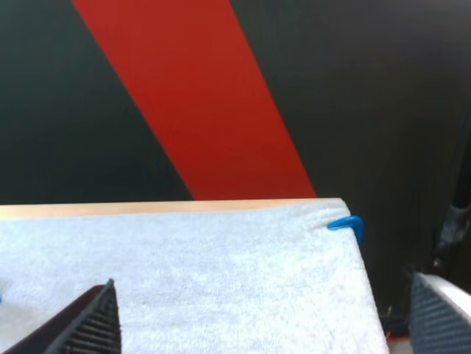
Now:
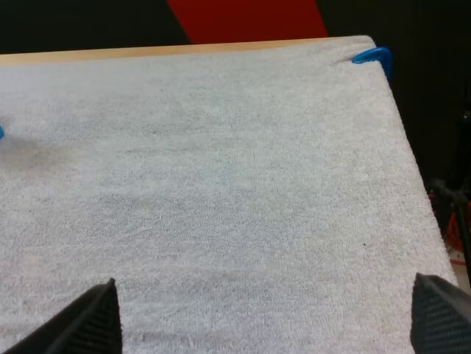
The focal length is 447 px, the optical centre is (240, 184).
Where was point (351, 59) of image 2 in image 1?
[326, 225]
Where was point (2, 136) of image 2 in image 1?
[0, 302]
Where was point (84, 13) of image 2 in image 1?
[83, 153]
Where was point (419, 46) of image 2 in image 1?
[390, 188]
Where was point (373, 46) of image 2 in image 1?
[346, 212]
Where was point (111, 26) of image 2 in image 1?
[108, 164]
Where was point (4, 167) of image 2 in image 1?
out of view
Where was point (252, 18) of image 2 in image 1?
[238, 161]
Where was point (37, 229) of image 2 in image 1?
out of view
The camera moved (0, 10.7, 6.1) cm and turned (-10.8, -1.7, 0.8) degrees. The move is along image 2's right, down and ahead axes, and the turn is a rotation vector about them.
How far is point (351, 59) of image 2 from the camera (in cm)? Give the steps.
Match in image 1: (326, 225)
Lens distortion: small
With the camera's turn undone = (326, 225) rotated by (10.8, 1.7, -0.8) degrees = (340, 139)
Shift in y = 139 - 59 = 80 px
Pixels from centre = 139 - 184 = -45 px
Depth = (focal length × move down - pixels from centre × move ahead) / shift = (447 × 10.7 - (-45) × 6.1) / 80 = (4782.9 - (-274.5)) / 80 = 5057.4 / 80 = 63.2 cm
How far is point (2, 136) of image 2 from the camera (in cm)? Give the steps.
Match in image 1: (0, 302)
Lens distortion: small
With the camera's turn undone = (0, 302) rotated by (10.8, 1.7, -0.8) degrees = (25, 217)
Shift in y = 217 - 136 = 81 px
Pixels from centre = 217 - 184 = 33 px
Depth = (focal length × move down - pixels from centre × move ahead) / shift = (447 × 10.7 - 33 × 6.1) / 81 = (4782.9 - 201.3) / 81 = 4581.6 / 81 = 56.6 cm
